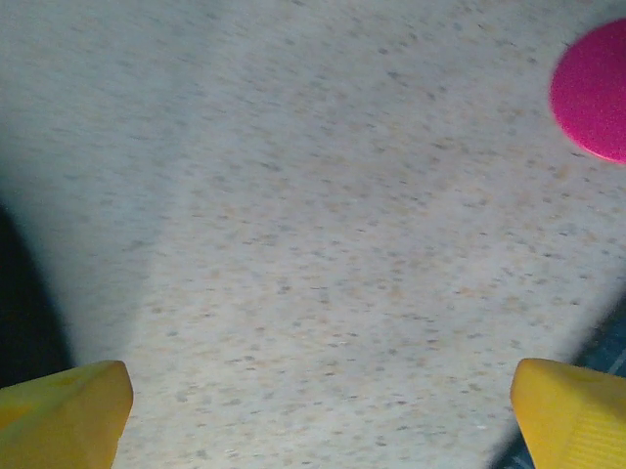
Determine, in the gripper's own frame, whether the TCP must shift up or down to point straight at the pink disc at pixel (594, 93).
up
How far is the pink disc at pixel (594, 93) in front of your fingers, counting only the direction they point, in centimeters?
13
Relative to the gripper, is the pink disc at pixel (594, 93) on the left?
no
